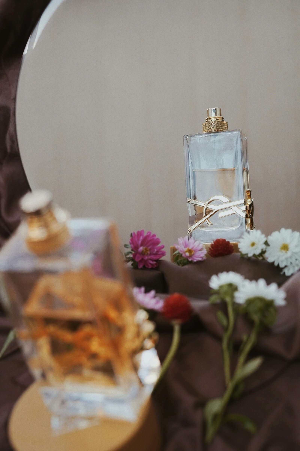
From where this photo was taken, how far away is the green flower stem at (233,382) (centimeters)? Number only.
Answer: 36.2
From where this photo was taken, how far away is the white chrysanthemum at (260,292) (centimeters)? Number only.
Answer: 38.9
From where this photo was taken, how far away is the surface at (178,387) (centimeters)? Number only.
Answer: 37.8
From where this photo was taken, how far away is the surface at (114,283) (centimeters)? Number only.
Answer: 33.3
